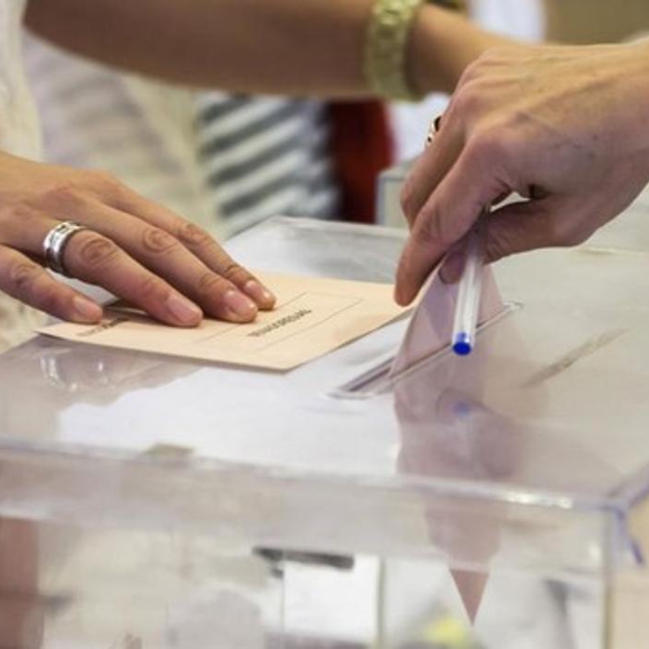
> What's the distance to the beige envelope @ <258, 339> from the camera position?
140 cm.
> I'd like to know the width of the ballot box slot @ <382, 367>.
1 cm.
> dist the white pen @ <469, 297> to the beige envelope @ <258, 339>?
9 cm.
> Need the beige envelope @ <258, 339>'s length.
15 cm.
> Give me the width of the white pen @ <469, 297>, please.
1 cm.
